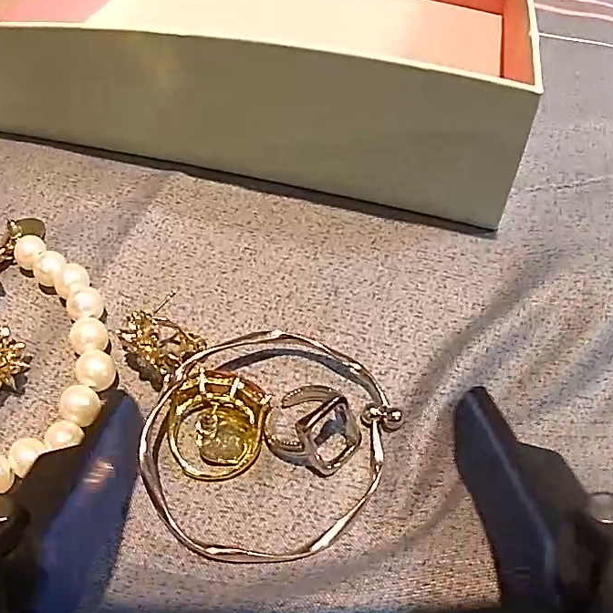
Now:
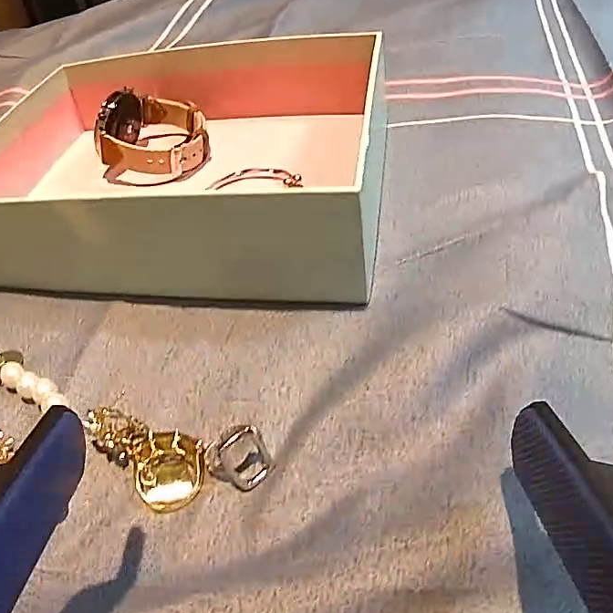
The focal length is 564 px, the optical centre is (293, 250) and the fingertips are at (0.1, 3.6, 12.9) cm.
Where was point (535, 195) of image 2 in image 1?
out of view
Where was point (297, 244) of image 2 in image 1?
[435, 138]
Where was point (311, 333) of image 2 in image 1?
[430, 257]
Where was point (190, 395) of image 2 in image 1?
[269, 313]
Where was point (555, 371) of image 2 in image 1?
out of view
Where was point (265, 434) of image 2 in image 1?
[370, 385]
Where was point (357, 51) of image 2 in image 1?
out of view
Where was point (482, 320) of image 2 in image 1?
out of view
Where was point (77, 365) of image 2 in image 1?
[119, 249]
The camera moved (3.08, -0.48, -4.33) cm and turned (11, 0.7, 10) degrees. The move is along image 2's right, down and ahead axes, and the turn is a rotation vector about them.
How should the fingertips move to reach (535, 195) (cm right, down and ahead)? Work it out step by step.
Same point in image 1: out of view, so can't triangulate
Estimated depth ≈ 22.3 cm
Right of the camera ≈ 10.3 cm
Down from the camera ≈ -2.3 cm
Offset = (right, down, depth) - fingertips = (10.3, -2.3, 22.3) - (0.1, 3.6, 12.9) = (10.2, -5.9, 9.4) cm
Between the fingers? no
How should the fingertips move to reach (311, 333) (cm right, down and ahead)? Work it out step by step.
Same point in image 1: (430, 257)
Lens distortion: small
With the camera's turn undone = (430, 257) rotated by (-11, -0.7, -10) degrees = (434, 342)
Shift in x = 434 - 311 = 123 px
Pixels from centre = 434 - 293 = 141 px
Depth = (focal length * move right - pixels from centre * move ahead) / shift = (564 * 3.08 - 141 * (-4.33)) / 123 = (1737.12 - (-610.53)) / 123 = 2347.65 / 123 = 19.1 cm
Right of the camera = (x - centre x) * depth / focal length = (311 - 293) * 19.1 / 564 = 0.6 cm
Down from the camera = (y - centre y) * depth / focal length = (333 - 250) * 19.1 / 564 = 2.8 cm
Offset = (right, down, depth) - fingertips = (0.6, 2.8, 19.1) - (0.1, 3.6, 12.9) = (0.5, -0.8, 6.2) cm
Between the fingers? no
